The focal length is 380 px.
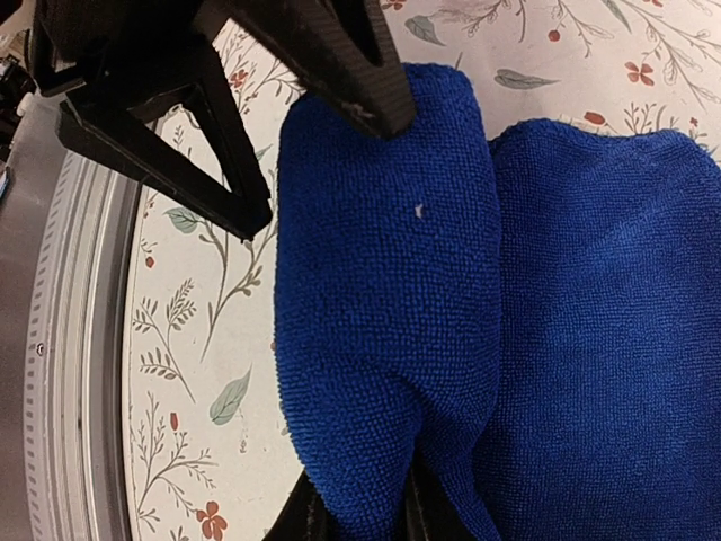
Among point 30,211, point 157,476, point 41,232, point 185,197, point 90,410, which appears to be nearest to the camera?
point 185,197

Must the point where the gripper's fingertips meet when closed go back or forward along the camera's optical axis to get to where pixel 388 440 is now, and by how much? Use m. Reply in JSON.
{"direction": "back", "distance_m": 0.026}

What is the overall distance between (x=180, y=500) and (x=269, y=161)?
0.166 m

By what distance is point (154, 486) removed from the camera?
149 mm

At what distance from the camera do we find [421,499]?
6.4cm

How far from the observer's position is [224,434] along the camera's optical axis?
0.142 meters

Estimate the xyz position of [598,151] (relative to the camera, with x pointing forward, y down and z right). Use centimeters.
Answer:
(10.8, -3.9, 7.9)

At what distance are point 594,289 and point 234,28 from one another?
0.278 metres

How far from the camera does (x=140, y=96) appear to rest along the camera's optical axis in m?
0.101

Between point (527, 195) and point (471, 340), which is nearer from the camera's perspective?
point (471, 340)

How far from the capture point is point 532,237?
0.110 metres

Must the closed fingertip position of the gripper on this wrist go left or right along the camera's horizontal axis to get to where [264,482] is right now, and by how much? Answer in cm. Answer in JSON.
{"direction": "left", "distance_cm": 3.9}

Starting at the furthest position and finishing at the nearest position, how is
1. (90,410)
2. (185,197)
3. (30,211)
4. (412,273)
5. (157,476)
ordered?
(30,211)
(90,410)
(157,476)
(185,197)
(412,273)

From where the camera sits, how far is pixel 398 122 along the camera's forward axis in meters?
0.077

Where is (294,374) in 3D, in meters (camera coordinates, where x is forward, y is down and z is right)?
(0.075, 0.022, -0.014)

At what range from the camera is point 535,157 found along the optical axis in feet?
0.376

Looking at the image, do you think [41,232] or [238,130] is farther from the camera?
[41,232]

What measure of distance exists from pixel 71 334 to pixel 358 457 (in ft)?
0.802

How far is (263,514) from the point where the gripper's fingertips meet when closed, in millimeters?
67

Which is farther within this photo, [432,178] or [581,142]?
[581,142]

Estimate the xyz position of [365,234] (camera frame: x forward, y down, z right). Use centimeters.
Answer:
(7.7, -0.7, 0.1)

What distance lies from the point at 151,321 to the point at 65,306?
11.5cm

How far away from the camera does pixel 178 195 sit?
10.6 cm

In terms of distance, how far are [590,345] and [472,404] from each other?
4.4 cm

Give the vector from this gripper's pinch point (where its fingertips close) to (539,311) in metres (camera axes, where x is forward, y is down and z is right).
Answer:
(0.011, -0.039, 0.050)

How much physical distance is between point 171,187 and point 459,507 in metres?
0.120

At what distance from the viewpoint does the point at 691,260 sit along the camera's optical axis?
8.6 centimetres
